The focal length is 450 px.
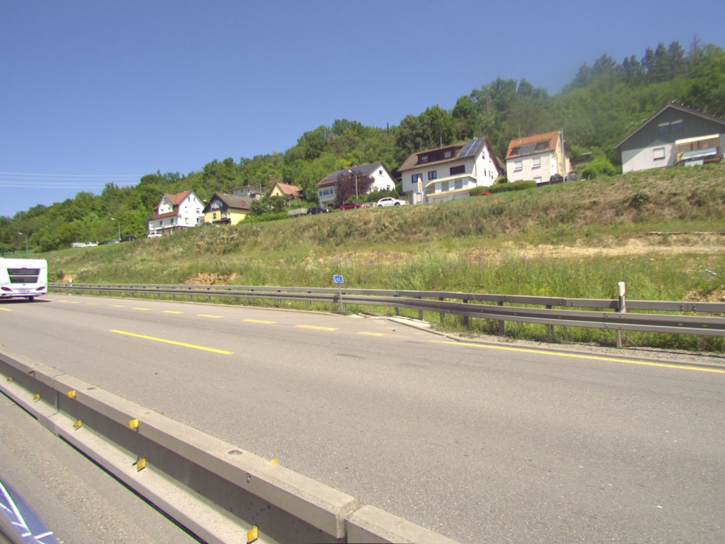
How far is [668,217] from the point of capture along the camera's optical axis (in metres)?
33.6

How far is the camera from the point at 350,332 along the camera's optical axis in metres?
11.5

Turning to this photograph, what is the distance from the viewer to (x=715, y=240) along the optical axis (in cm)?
2814

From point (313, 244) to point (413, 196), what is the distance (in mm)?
27326

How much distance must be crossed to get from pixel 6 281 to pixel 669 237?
40714mm

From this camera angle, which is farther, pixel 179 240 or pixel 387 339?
pixel 179 240

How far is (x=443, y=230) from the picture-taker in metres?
44.4

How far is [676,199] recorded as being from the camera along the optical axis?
112 feet

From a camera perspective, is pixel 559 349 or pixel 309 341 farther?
pixel 309 341

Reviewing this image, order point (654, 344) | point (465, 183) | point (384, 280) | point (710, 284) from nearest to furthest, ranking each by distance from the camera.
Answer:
point (654, 344) < point (710, 284) < point (384, 280) < point (465, 183)

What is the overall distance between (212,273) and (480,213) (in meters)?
25.1

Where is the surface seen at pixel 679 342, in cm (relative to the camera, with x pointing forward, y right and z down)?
(799, 561, 121)

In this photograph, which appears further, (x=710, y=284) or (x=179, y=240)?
(x=179, y=240)

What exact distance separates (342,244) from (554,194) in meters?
21.6

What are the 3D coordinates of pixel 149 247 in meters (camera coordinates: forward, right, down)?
(71.41, -33.53, -3.71)

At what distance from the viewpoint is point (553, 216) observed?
39142mm

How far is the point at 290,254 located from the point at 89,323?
33.5 meters

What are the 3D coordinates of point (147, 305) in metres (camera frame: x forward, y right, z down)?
(23.97, -11.34, 1.74)

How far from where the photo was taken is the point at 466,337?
10171 mm

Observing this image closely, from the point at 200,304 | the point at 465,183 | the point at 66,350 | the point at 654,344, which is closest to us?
the point at 654,344

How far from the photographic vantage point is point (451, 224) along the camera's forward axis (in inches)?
1741

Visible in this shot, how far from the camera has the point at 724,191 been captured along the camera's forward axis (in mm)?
32363

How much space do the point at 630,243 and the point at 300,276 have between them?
23.3 m
